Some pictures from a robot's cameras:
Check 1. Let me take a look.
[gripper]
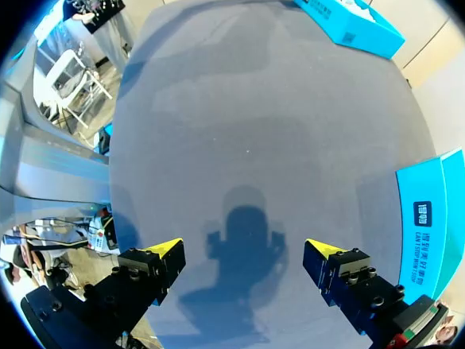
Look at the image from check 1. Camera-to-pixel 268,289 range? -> 9.5 in
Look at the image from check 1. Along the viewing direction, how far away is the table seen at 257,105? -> 11.7 in
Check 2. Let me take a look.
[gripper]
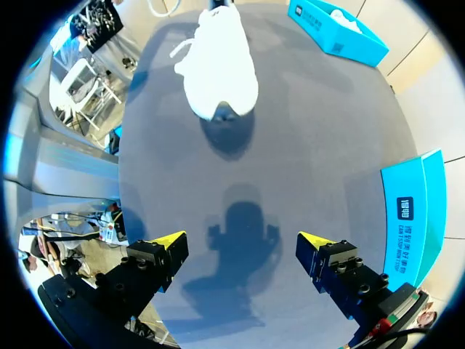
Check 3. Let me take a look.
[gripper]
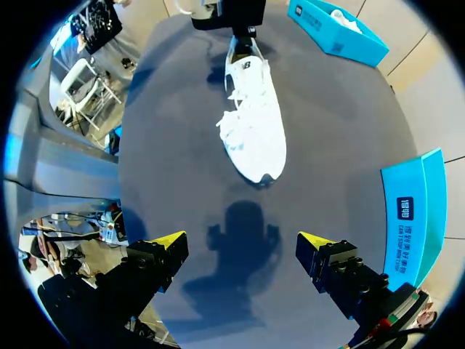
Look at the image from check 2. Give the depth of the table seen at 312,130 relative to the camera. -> 11.3 in
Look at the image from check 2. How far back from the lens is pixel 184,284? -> 9.9 in
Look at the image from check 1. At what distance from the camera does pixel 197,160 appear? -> 11.4 in
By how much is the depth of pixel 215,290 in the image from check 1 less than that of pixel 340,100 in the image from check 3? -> 2.0 in
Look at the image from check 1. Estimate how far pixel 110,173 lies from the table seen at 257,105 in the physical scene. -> 13.6 in
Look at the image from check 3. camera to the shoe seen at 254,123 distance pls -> 8.6 in
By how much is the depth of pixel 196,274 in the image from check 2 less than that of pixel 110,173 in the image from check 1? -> 1.9 in
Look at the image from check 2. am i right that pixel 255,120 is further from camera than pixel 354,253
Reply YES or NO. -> YES
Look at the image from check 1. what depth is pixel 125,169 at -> 11.8 in
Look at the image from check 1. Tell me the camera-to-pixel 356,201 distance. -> 9.9 in
